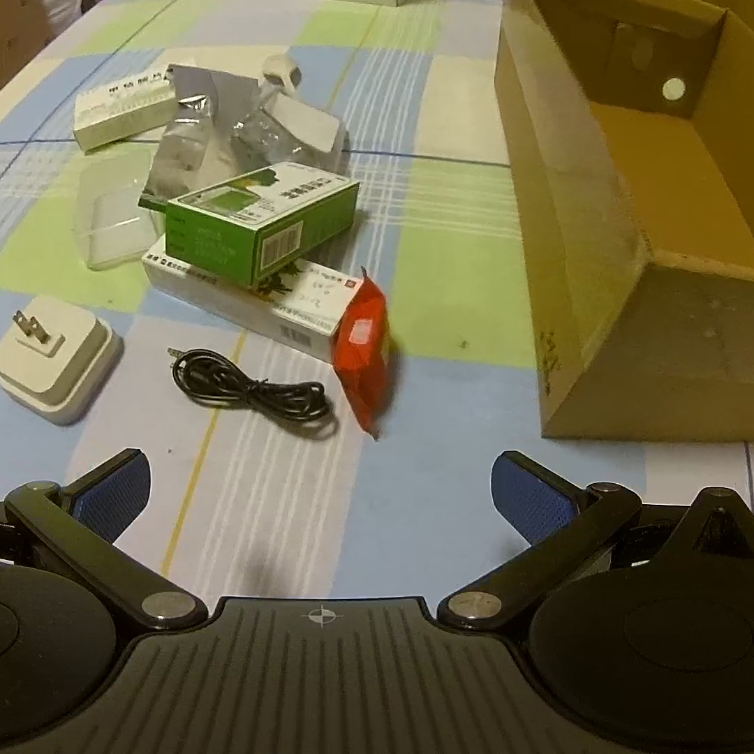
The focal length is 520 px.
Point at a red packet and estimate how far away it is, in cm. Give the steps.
Location: (361, 353)
Opposite edges: (360, 427), (367, 277)
Apparent size = √((367 - 360)² + (427 - 277)²) = 150 px
Real size ≈ 7.2 cm
Distance = focal length × real size / apparent size = 520 × 7.2 / 150 = 25.0 cm
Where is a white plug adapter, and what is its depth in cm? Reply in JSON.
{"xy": [53, 360], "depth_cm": 24.9}
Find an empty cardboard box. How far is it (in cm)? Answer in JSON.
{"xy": [637, 238], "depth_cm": 13.9}
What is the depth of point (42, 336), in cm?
25.1
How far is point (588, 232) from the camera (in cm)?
18.4
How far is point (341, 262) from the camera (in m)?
0.312
